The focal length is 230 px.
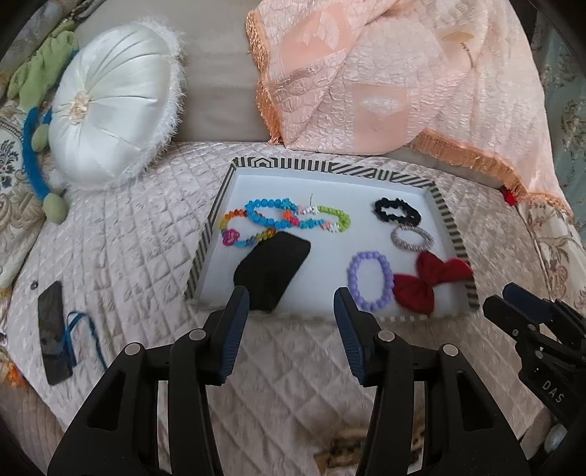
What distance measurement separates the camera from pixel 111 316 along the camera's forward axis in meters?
0.201

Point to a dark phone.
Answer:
(53,333)

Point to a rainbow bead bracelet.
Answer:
[238,230]

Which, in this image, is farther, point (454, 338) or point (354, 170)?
point (354, 170)

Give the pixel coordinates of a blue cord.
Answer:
[69, 343]

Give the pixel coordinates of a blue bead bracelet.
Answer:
[269,214]

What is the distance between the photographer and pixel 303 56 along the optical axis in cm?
28.0

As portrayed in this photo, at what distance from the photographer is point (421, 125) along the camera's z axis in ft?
1.049

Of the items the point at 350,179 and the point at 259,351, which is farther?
the point at 350,179

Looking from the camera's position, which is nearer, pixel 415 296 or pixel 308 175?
pixel 415 296

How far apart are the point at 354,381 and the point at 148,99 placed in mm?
483

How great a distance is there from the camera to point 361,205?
12.48 inches

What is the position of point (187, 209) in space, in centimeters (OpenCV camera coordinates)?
(-15.3, -4.5, 31.2)

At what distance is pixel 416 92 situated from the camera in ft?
0.935

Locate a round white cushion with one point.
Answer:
(114,106)

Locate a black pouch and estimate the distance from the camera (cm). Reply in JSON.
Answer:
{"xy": [273, 271], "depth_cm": 21.3}

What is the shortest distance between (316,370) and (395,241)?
7.47 inches

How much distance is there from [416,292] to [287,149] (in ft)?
1.119

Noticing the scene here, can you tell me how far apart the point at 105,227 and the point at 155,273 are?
0.154 metres

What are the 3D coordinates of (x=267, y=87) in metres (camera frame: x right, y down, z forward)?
(-0.038, -0.257, 0.318)

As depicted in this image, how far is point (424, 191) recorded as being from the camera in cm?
33.5

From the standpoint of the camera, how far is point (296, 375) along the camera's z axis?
0.188 metres

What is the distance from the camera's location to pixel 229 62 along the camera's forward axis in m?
0.326
